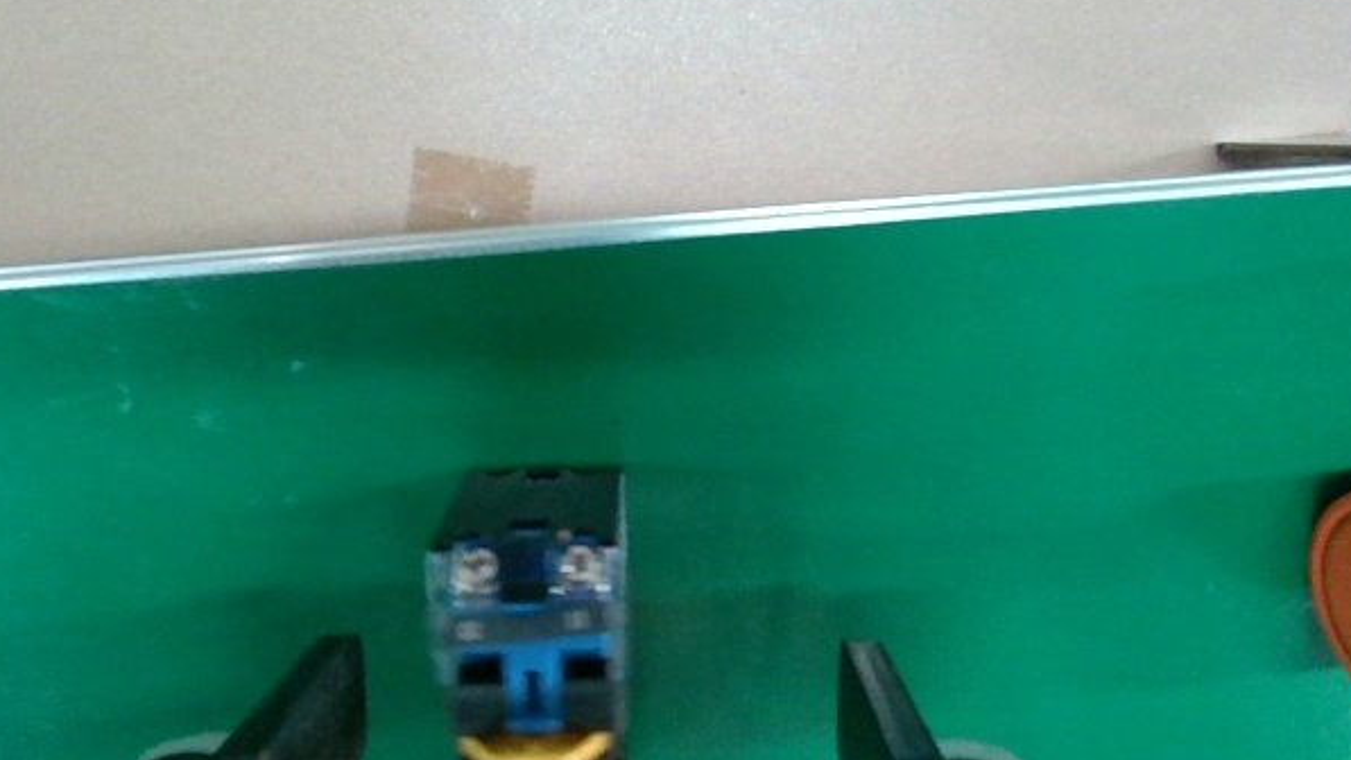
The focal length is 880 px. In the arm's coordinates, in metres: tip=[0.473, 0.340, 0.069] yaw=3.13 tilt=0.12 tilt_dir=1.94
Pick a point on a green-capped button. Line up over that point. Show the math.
Green-capped button: pixel (528, 675)
Going straight down, the gripper lands at: (608, 668)
Error right in the image ~ -0.011 m
Error up in the image ~ 0.017 m
Image right, in the arm's axes = (cos(yaw), sin(yaw)) = (cos(3.13), sin(3.13)) = (-1.000, 0.012)
Image up, in the arm's axes = (-sin(yaw), cos(yaw)) = (-0.012, -1.000)
Move = error right * image right + error up * image up = -0.011 * (-1.000, 0.012) + 0.017 * (-0.012, -1.000) = (0.011, -0.017) m
Goal = tip + move = (0.473, 0.340) + (0.011, -0.017) = (0.484, 0.323) m
Distance to move = sqrt(0.011**2 + (-0.017)**2) = 0.02025 m
Lined up before the move (within 0.02 m)? 0.02025 >= 0.02, so no
